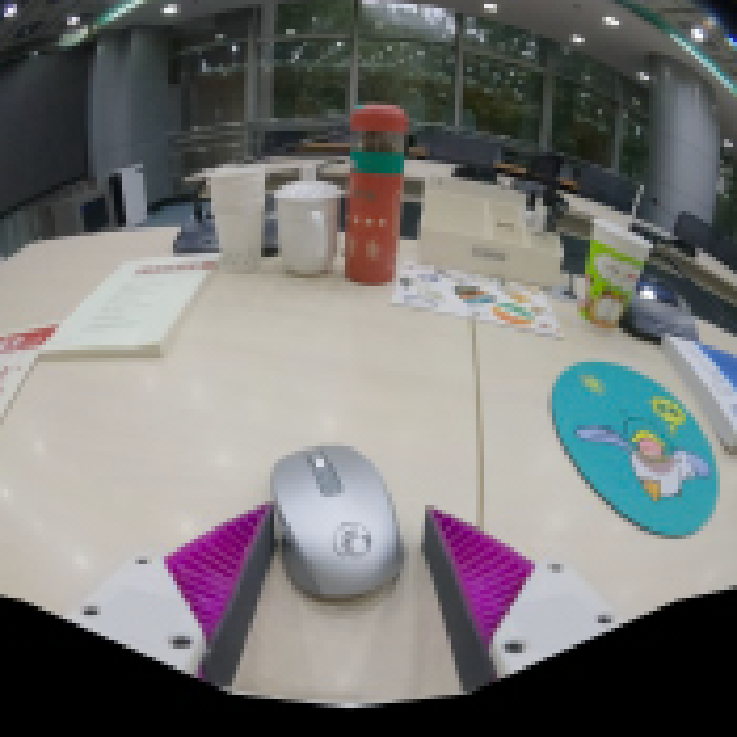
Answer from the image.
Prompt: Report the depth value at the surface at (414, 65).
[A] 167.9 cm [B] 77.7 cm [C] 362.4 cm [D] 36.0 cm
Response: C

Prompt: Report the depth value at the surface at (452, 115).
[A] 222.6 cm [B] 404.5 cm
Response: B

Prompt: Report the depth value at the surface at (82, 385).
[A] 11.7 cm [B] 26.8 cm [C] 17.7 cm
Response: B

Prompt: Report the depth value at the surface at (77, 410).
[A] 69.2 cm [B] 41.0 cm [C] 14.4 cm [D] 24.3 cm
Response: D

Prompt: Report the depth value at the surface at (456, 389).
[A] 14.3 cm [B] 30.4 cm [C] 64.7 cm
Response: B

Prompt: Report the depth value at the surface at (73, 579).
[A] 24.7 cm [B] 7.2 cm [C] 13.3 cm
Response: C

